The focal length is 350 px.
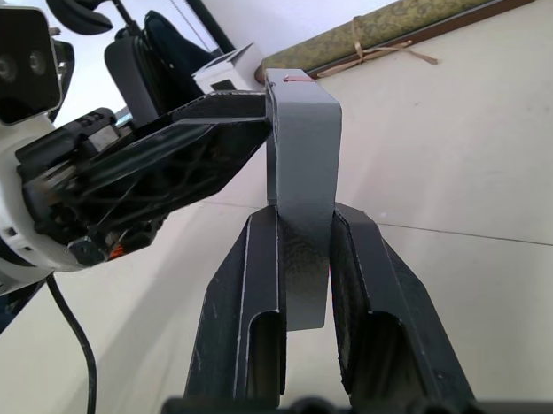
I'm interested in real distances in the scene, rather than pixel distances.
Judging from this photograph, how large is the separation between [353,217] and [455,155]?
0.227 metres

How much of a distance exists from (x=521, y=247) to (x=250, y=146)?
0.600 feet

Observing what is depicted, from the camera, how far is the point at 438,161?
0.919 ft

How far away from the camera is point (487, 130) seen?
27.1 cm

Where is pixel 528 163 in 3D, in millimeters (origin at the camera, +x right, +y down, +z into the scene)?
(171, -30, 232)

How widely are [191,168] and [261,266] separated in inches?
2.07

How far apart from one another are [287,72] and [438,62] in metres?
0.328

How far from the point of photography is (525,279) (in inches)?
7.47

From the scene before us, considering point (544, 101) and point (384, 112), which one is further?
point (384, 112)

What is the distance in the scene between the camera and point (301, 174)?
85mm

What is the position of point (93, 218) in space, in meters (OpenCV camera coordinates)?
(-0.065, 0.004, 0.123)

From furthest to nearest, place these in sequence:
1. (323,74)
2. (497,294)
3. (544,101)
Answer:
(323,74) → (544,101) → (497,294)

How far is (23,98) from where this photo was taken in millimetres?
124

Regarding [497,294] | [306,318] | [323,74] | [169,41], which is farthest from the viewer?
[169,41]

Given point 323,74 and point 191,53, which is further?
point 191,53

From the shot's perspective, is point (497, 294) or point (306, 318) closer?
point (306, 318)

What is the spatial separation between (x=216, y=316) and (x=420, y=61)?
0.423 metres

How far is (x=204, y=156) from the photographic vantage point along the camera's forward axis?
0.108 metres

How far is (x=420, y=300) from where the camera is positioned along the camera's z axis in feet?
0.210

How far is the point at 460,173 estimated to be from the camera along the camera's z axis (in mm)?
260

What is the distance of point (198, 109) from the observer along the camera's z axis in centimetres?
11.7

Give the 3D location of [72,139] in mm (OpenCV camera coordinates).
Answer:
(-72, -24, 121)

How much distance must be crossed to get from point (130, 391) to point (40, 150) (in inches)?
10.92
